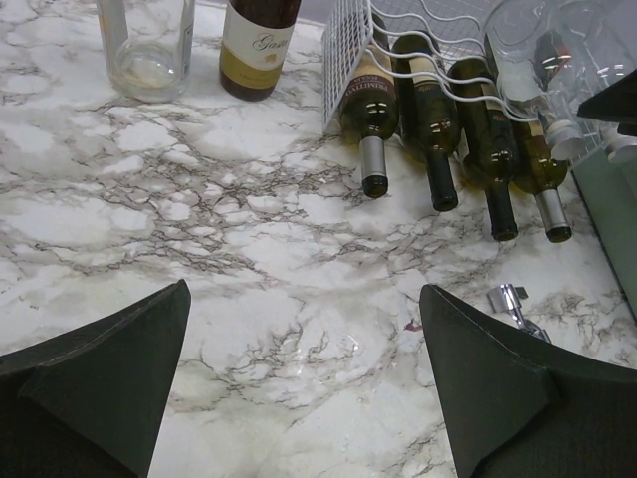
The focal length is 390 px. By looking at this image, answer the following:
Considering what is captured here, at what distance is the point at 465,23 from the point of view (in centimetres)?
56.0

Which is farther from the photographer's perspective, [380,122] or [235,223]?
[380,122]

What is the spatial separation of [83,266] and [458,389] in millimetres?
334

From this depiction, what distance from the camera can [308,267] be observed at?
1.344 feet

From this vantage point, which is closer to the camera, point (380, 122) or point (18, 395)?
point (18, 395)

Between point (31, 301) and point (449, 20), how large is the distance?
0.602 meters

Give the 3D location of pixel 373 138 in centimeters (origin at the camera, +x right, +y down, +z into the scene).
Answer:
(6.0, -12.1, 44.9)

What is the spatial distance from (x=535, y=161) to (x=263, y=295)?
0.427 meters

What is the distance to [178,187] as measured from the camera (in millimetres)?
402

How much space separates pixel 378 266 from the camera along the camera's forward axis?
0.441 m

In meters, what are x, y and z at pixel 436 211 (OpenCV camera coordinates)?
(0.151, -0.042, 0.514)

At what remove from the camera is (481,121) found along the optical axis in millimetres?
524

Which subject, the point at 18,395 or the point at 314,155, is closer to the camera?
the point at 18,395

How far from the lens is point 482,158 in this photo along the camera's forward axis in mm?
511

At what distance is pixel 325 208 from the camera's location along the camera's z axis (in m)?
0.454

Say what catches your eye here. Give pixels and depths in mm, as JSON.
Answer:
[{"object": "wine bottle", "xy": [370, 110], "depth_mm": 459}]

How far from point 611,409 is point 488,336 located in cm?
4.1

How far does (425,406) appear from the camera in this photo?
0.381 m
